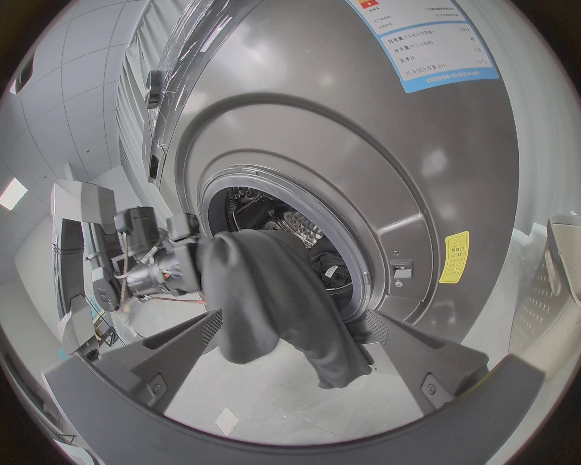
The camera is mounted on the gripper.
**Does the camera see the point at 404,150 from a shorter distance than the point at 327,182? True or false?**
True.

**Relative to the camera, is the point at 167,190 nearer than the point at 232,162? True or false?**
False.

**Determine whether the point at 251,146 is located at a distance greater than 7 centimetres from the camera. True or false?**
True.

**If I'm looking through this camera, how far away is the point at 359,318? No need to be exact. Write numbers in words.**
Twenty-two centimetres.

